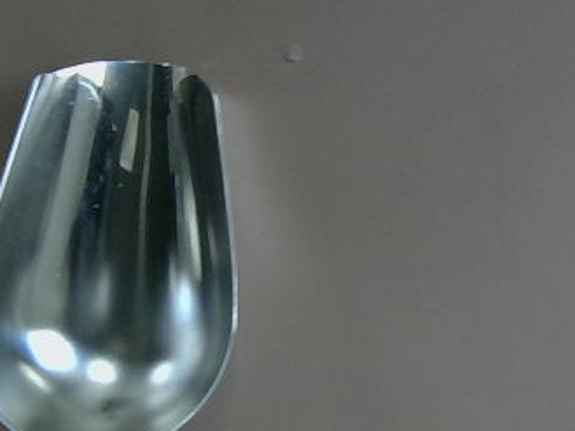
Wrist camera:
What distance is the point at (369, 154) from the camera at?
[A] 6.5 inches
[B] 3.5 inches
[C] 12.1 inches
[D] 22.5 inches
C
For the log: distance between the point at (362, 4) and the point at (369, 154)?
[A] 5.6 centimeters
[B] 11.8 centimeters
A
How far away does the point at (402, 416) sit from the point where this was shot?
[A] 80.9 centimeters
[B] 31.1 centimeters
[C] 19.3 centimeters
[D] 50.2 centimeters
B
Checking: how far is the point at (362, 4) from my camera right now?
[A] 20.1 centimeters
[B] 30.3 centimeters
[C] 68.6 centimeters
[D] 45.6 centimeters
B
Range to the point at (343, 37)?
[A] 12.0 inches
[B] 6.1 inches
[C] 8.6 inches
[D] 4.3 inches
A
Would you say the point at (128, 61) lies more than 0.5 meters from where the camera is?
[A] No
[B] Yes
A
